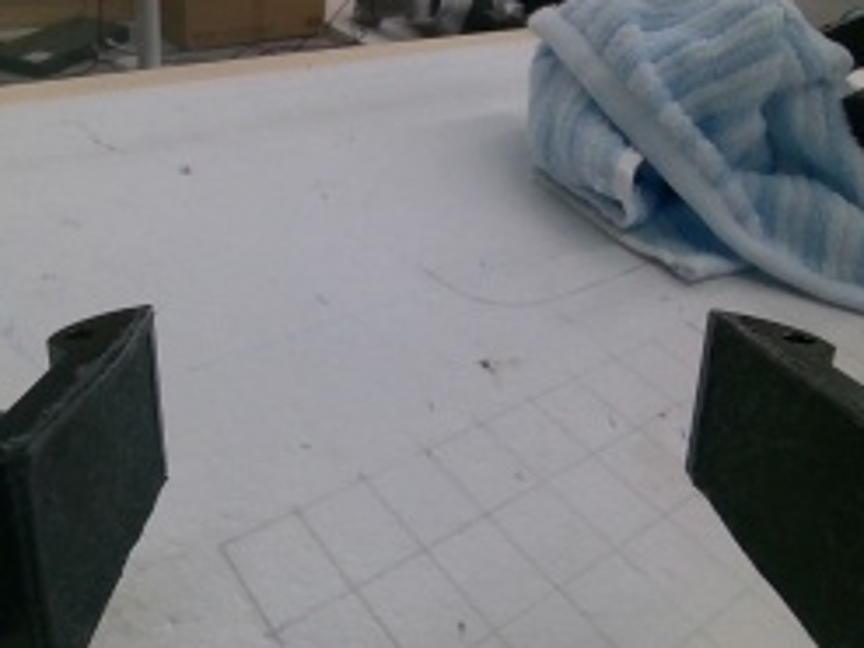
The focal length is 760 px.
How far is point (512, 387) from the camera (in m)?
0.223
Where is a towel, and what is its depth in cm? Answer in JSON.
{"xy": [746, 162], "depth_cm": 29.6}
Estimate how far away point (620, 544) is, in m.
0.180
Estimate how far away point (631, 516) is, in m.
0.187
